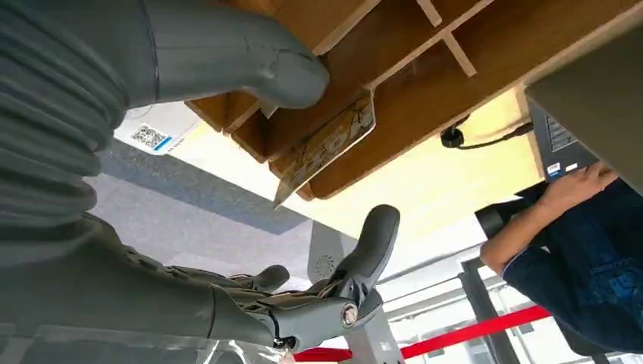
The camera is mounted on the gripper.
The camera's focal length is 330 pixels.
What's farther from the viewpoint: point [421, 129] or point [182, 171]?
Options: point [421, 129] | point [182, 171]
point [182, 171]

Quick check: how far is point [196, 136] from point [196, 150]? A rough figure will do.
2 centimetres

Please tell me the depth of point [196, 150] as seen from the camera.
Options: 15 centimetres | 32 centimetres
32 centimetres

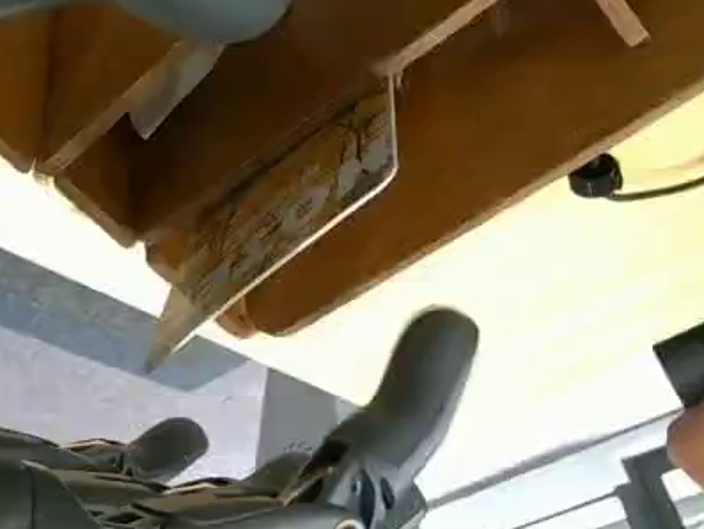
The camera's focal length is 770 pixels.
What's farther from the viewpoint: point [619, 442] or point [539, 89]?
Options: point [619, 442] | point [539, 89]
point [619, 442]

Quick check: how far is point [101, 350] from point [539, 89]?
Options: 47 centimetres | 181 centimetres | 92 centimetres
181 centimetres

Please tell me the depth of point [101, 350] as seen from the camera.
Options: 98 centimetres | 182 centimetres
182 centimetres

